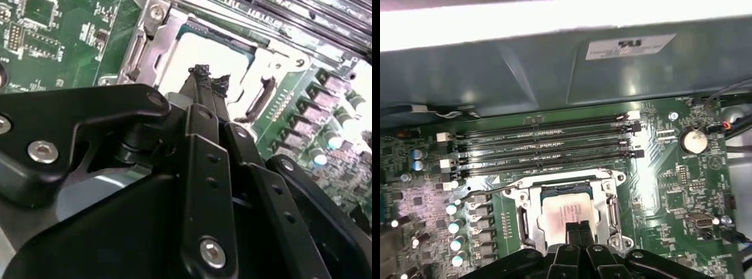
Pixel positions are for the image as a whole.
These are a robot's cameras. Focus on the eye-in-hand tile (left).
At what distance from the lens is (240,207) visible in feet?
0.31

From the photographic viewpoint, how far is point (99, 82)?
0.620 ft

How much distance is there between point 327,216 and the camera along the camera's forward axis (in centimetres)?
10.3

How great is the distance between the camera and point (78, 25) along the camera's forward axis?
0.17 m

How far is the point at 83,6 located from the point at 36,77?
5.3cm

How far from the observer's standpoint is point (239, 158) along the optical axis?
10.8cm

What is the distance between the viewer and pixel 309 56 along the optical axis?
7.00 inches

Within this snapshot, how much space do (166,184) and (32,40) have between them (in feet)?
0.45

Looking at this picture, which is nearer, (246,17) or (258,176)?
(258,176)

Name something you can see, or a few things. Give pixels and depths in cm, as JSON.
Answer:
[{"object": "cpu", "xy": [203, 48], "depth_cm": 16.8}]

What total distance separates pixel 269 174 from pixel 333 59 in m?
0.11

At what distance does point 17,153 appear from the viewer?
0.07m

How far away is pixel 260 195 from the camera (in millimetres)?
91

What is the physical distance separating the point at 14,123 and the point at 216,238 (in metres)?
0.05

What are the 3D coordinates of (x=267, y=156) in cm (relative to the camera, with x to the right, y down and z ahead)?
(5.3, 1.1, 21.9)

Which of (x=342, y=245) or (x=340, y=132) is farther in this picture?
(x=340, y=132)

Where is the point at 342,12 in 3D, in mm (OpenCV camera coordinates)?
(78, -64, 163)

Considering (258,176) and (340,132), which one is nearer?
(258,176)
